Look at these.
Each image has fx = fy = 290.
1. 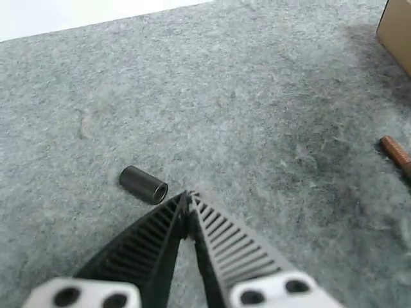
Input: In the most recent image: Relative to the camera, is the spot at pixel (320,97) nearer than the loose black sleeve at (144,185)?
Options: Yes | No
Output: No
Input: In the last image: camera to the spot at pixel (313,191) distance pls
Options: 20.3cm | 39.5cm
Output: 20.3cm
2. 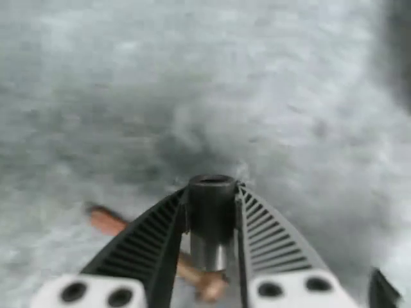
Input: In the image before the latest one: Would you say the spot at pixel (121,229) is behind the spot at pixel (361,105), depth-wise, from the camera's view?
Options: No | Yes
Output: No
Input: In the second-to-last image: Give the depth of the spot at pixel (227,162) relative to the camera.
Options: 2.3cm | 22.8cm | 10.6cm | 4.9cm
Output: 22.8cm
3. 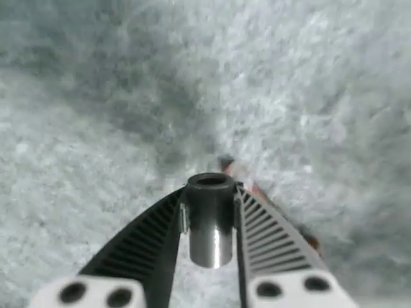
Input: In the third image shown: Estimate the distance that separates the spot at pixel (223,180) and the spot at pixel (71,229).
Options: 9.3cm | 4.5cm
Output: 9.3cm
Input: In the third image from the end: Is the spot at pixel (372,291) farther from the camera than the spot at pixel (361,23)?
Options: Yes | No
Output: No
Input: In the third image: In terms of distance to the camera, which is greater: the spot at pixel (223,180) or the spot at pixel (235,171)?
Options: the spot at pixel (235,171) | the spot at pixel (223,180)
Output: the spot at pixel (235,171)
